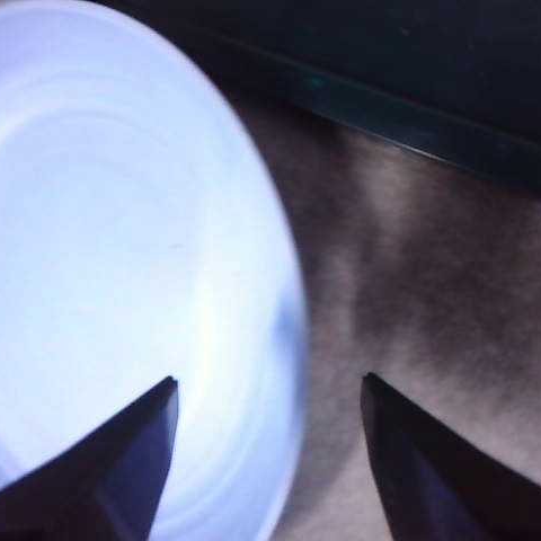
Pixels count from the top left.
the plate seen at 96,242 ahead of fingertips along the gripper's pointing direction (centimeters): 6.5
alignment offset from the tool axis to the plate seen at 96,242 (centimeters): left: 6.0; up: 1.6
